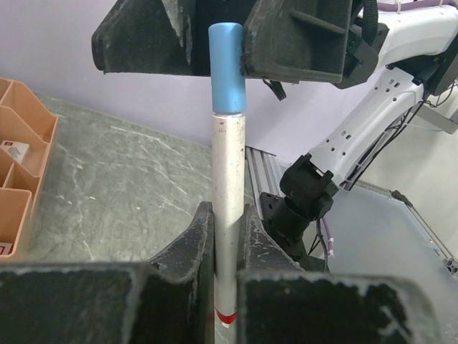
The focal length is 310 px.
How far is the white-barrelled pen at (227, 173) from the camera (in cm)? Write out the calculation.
True span ≈ 1.2 cm
Edges: (213, 174), (244, 173)
Span in the image = √((244 − 213)² + (174 − 173)²) = 31 px
Distance from the camera = focal length × true span ÷ span in the image = 310 × 1.2 ÷ 31 = 12.0 cm
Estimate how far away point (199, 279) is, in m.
0.064
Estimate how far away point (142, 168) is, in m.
0.564
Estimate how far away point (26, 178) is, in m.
0.385
